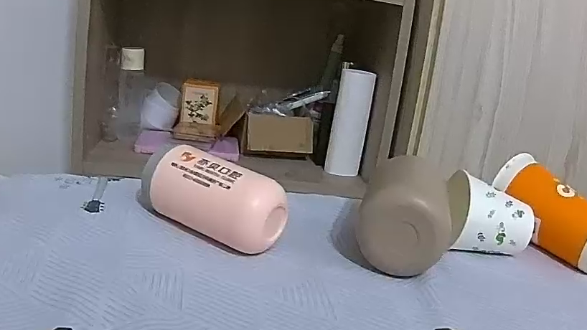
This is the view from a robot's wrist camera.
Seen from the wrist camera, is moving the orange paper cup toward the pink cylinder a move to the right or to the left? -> left
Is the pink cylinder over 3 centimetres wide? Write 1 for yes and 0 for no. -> 1
